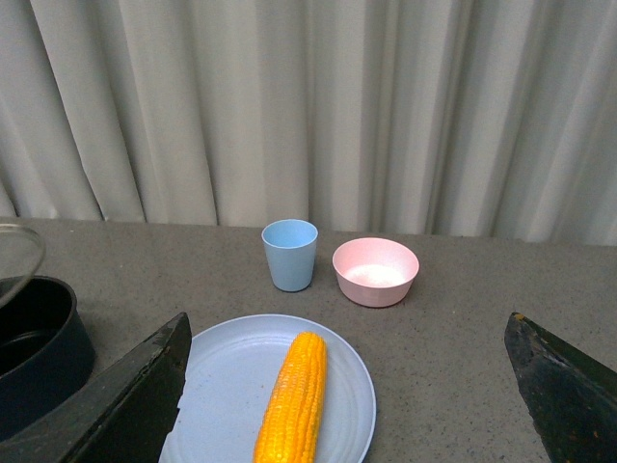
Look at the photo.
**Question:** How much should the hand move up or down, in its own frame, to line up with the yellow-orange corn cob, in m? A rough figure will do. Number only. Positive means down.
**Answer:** 0.23

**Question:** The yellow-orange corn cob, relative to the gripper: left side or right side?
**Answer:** left

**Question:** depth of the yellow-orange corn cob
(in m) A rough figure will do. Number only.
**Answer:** 0.32

